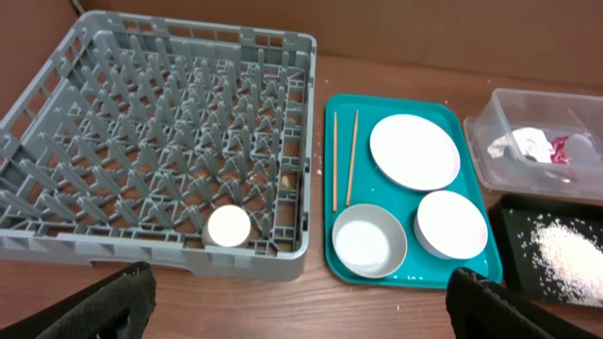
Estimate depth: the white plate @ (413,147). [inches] 25.2
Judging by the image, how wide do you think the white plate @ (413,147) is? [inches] 7.3
